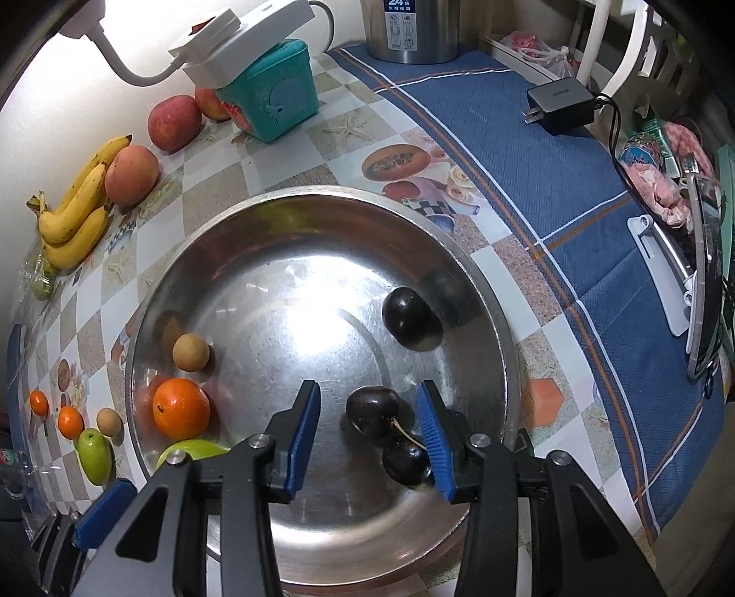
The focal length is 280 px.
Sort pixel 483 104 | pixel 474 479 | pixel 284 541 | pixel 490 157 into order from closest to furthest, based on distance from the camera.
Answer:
pixel 474 479 < pixel 284 541 < pixel 490 157 < pixel 483 104

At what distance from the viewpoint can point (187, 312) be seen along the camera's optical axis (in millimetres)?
168

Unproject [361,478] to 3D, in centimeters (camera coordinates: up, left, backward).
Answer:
(-9.1, 0.2, -13.8)

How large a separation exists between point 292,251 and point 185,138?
0.25 m

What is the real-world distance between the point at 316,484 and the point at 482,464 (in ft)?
0.36

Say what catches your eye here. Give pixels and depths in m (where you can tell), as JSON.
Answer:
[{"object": "checked tablecloth", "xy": [348, 137], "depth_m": 0.205}, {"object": "white power strip", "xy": [234, 41]}, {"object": "teal box", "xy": [275, 104], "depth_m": 0.182}, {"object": "blue cloth", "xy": [573, 206], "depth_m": 0.167}, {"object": "black charger", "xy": [560, 104]}, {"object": "steel flask", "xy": [413, 32]}]

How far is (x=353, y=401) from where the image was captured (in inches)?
5.15

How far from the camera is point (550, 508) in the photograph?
4.9cm

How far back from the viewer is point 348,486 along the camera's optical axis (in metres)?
0.14

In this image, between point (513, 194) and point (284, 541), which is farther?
point (513, 194)

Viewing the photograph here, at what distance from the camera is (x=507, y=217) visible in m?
0.17

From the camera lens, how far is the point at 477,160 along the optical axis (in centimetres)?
18.6

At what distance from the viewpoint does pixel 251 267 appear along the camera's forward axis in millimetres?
176

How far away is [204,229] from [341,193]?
3.63 inches

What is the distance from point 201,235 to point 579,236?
0.27 metres

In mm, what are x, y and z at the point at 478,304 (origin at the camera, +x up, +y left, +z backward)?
(6, -53, -127)

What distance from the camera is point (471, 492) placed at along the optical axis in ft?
0.20

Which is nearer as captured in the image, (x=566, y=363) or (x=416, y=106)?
(x=566, y=363)
